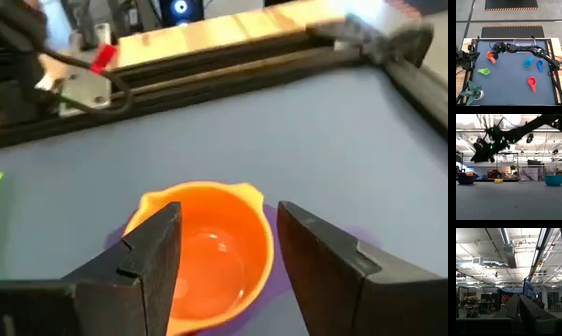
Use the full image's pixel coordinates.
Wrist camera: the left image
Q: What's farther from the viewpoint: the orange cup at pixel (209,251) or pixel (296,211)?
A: the orange cup at pixel (209,251)
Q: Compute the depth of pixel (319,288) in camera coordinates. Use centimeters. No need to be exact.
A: about 8 centimeters
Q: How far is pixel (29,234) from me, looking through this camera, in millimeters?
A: about 231 millimeters
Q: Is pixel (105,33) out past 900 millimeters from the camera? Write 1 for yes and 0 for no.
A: 0
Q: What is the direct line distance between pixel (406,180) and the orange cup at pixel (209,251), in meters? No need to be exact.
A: about 0.16 meters
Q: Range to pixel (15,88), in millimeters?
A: about 261 millimeters
